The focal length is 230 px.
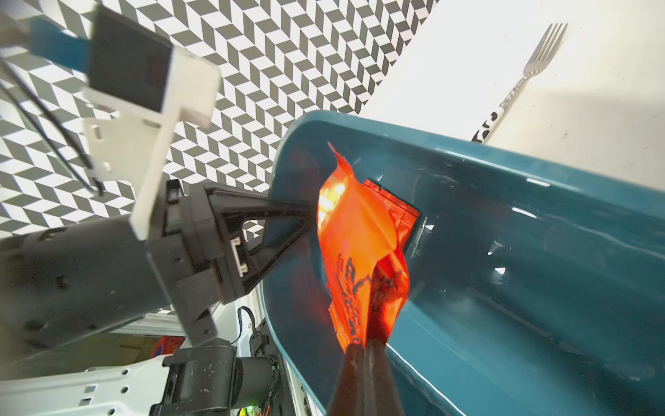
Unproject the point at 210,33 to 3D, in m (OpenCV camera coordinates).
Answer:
(-0.215, -0.272, 0.374)

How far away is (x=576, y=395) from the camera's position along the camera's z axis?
13.4cm

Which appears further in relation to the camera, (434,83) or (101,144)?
(434,83)

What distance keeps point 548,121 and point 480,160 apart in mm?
238

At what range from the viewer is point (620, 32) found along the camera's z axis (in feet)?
0.740

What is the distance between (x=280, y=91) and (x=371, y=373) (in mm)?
496

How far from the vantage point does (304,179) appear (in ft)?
0.585

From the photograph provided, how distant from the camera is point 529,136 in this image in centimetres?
24.4

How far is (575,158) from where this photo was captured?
0.697 ft

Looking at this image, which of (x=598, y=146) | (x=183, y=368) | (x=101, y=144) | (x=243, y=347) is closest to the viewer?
(x=101, y=144)

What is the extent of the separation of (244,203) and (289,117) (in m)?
0.396

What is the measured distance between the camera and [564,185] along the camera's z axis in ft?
0.220

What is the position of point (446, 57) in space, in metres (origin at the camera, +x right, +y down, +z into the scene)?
(0.161, -0.229, 0.363)

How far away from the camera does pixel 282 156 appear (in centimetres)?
16.2

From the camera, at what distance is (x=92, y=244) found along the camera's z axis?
112 millimetres

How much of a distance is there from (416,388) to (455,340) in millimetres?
44

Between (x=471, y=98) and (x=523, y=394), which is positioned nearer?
(x=523, y=394)

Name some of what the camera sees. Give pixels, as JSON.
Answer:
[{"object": "red foil tea bag", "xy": [354, 245]}]
